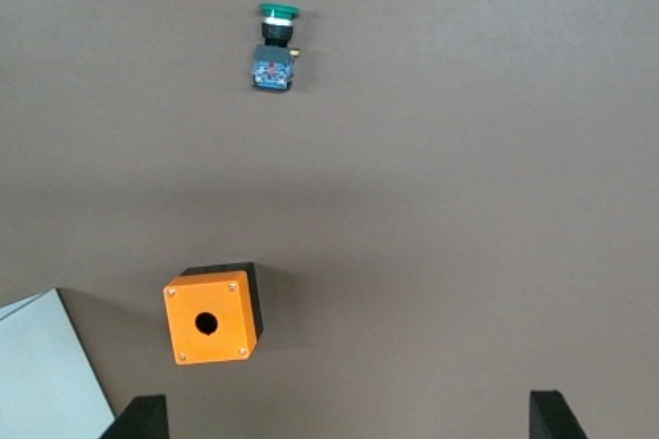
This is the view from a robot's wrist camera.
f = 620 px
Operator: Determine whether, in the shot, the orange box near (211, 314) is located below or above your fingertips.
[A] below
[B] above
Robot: [B] above
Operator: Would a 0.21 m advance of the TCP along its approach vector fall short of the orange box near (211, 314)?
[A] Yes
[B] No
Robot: [A] Yes
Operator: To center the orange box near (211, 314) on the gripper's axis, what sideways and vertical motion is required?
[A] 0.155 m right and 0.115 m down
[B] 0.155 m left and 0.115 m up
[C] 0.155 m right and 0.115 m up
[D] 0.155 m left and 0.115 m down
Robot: [D] 0.155 m left and 0.115 m down
